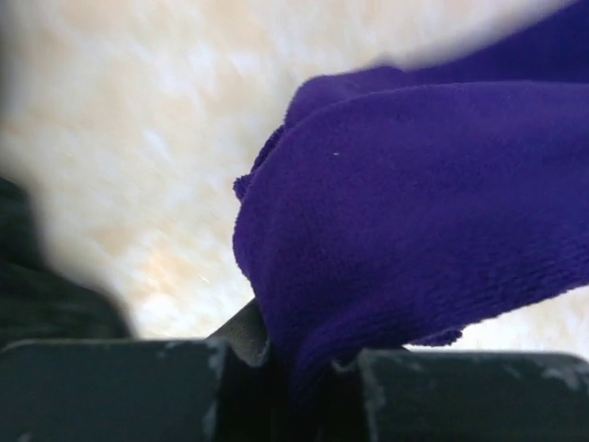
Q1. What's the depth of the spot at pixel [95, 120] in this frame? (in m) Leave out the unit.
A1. 0.302

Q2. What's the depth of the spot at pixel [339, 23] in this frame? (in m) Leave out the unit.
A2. 0.291

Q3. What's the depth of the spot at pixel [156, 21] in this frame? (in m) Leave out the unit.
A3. 0.299

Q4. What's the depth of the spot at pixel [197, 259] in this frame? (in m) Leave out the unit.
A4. 0.299

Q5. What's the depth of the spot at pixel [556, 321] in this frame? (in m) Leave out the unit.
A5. 0.286

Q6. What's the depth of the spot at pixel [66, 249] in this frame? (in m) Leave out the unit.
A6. 0.305

